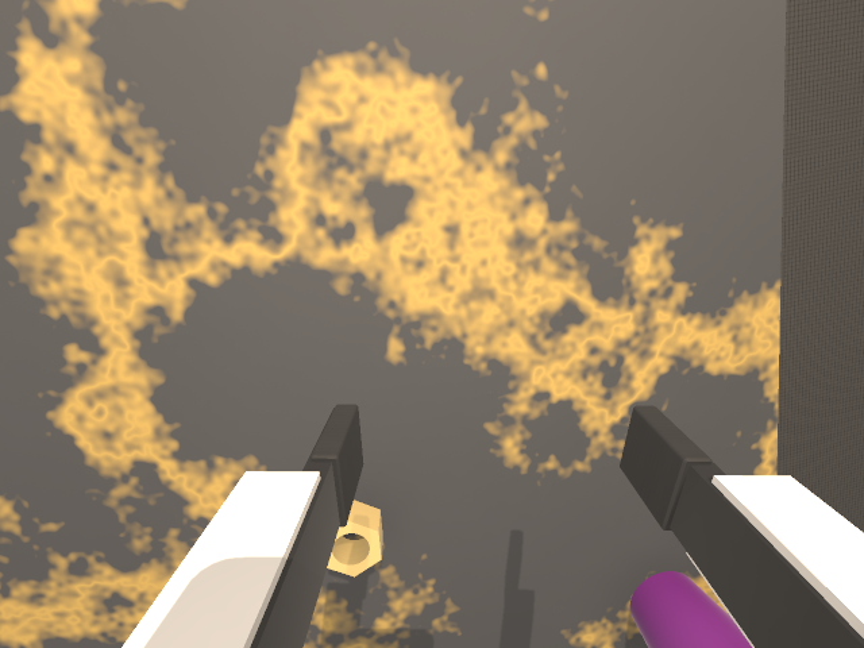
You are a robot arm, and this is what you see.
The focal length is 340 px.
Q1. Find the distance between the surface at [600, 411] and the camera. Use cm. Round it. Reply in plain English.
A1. From the viewpoint of this photo, the surface at [600, 411] is 20 centimeters away.

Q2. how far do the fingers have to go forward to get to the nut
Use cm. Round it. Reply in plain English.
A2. Along the gripper's pointing direction, the nut lies ahead of the fingertips by 6 centimeters.

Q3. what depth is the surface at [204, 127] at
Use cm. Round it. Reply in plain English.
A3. Along the camera's viewing axis, the surface at [204, 127] is 16 centimeters out.

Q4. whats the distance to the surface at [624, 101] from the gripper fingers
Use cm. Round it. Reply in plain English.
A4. Right now, the surface at [624, 101] is 18 centimeters from the gripper tips.

